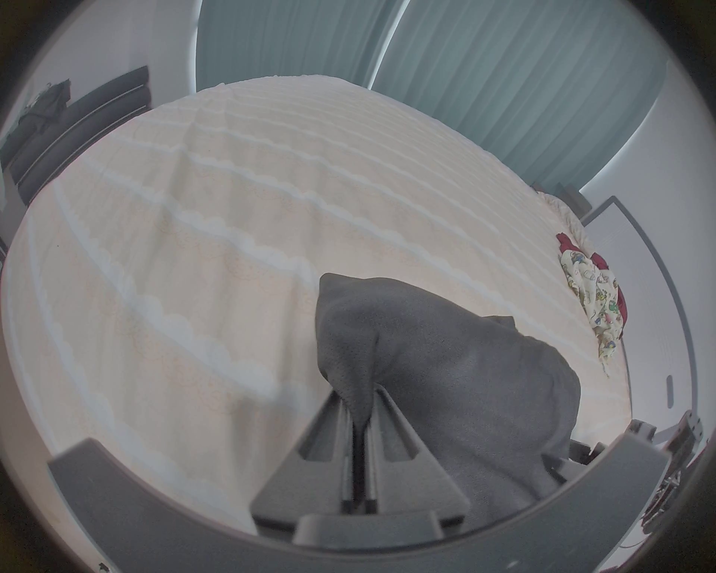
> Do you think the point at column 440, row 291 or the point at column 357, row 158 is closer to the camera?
the point at column 440, row 291
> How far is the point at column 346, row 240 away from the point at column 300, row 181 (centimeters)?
about 8.8cm
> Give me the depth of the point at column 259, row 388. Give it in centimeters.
about 9.1cm
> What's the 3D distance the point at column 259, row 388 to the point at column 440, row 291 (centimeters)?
about 15.8cm
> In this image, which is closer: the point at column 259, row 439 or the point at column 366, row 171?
the point at column 259, row 439
